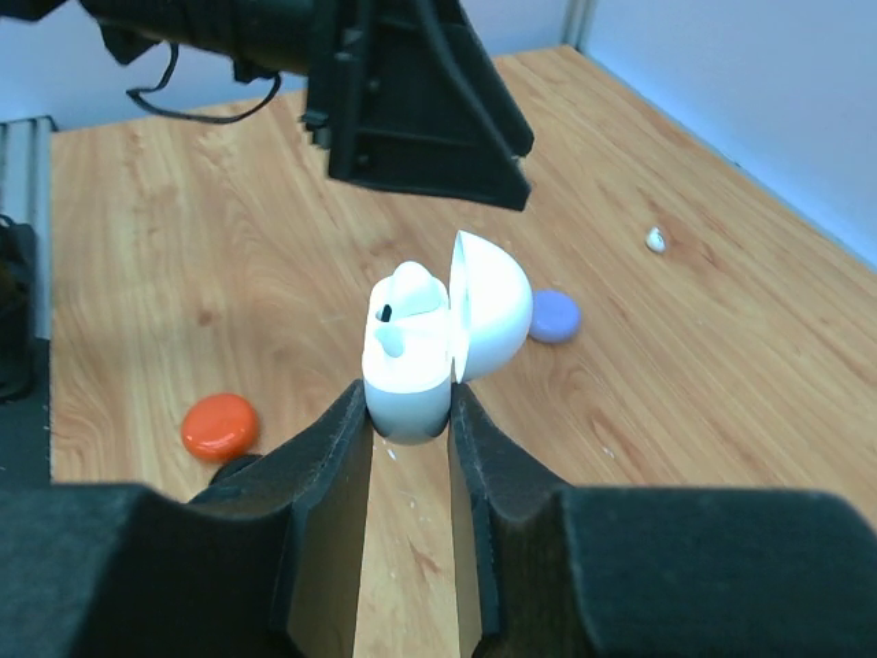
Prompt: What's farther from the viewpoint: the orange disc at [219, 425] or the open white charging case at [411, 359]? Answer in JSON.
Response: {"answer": "orange disc"}

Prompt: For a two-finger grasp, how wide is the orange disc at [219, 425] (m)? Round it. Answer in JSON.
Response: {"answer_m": 0.05}

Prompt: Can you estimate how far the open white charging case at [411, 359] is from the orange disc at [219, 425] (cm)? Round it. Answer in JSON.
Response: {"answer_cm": 28}

